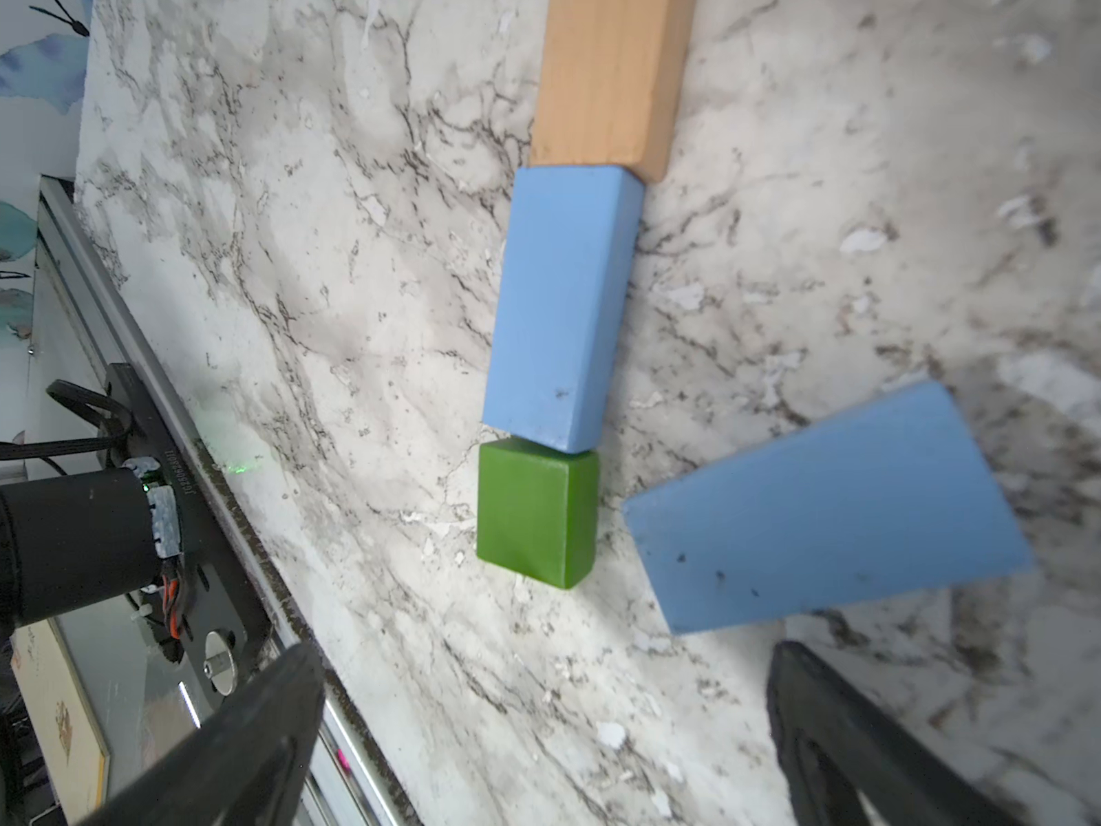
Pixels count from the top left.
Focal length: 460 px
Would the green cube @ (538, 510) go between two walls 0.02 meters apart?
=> no
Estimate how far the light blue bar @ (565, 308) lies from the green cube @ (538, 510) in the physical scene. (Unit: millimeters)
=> 46 millimeters
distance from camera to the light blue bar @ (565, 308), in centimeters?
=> 10.8 centimeters
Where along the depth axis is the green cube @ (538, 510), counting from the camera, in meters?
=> 0.116 meters
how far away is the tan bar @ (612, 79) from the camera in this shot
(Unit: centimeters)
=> 9.8 centimeters
